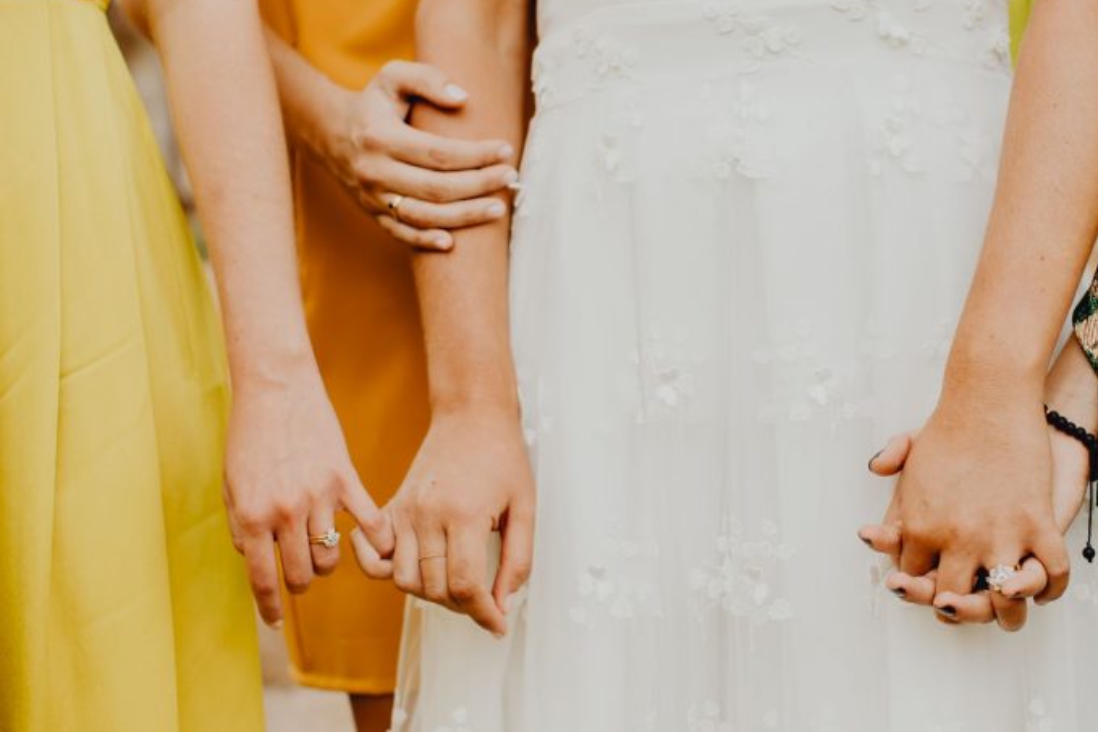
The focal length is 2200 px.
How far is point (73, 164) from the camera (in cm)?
126.1
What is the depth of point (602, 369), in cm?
127.5
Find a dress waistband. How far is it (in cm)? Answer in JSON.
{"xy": [775, 34], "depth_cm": 126.1}
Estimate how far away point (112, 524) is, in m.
1.21
